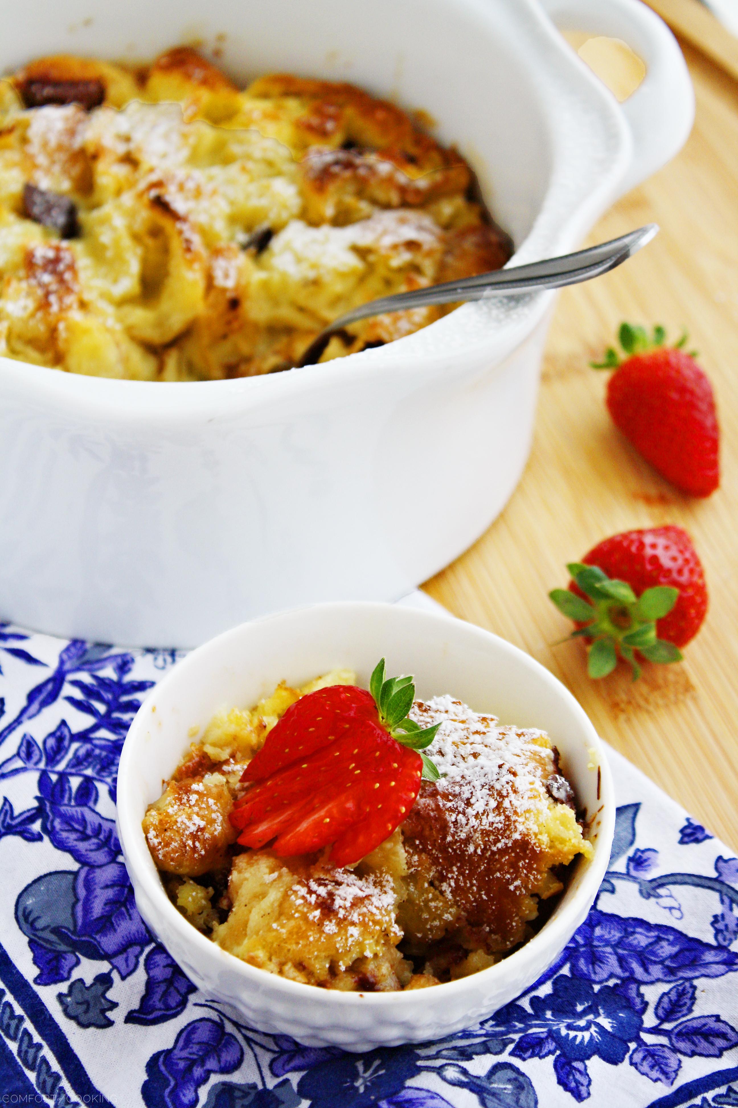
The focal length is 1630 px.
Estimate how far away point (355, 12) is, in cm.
54.6
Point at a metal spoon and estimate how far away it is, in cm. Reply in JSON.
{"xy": [498, 283], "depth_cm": 43.5}
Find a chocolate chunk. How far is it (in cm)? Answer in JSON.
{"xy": [63, 93], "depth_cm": 54.1}
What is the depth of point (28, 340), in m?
0.471
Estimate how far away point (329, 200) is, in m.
0.517
